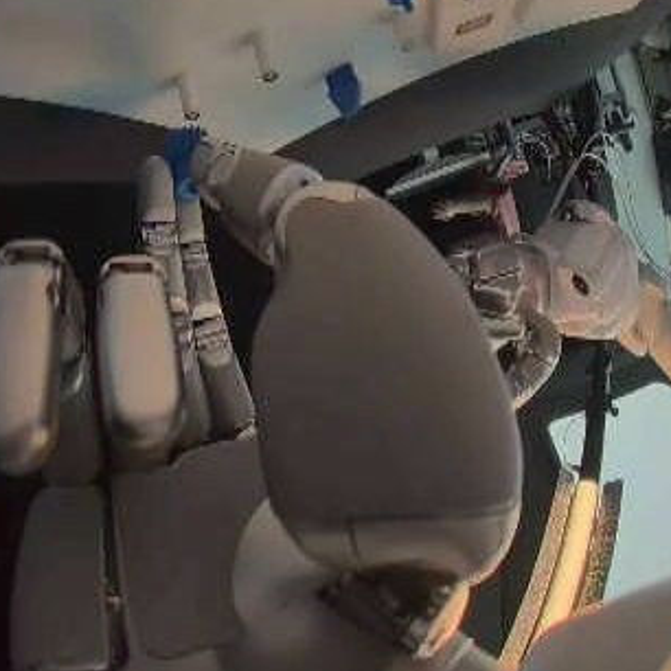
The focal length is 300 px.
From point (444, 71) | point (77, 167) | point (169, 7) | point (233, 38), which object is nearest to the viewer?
point (169, 7)

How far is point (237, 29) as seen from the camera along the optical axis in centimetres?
9.0

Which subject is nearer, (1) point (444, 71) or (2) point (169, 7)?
(2) point (169, 7)

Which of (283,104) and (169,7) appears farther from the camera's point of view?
(283,104)

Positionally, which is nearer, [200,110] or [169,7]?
[169,7]

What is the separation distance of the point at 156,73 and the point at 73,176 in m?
0.117

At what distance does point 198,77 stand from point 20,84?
0.275 ft

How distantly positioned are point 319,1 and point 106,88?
3.96 inches

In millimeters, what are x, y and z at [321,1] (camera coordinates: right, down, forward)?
(1, -112, 93)

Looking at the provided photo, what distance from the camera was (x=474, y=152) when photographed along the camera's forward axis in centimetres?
132.9

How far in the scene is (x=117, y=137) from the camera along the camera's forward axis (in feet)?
0.424

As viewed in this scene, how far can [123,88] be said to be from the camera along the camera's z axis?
8.8cm

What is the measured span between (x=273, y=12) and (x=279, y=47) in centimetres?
2.5

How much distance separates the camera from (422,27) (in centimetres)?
13.1

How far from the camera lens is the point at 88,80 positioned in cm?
7.1

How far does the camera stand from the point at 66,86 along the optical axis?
0.066m

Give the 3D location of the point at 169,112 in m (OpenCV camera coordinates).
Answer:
(-0.088, -0.097, 0.124)

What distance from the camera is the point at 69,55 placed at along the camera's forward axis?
0.054 metres

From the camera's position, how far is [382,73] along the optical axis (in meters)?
0.179

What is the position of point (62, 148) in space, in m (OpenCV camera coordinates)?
(-0.158, -0.084, 0.106)

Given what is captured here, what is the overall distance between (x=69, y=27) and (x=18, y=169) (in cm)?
11.5

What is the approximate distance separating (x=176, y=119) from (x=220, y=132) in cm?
4.7

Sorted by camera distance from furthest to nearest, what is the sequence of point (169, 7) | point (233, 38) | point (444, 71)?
point (444, 71) > point (233, 38) > point (169, 7)
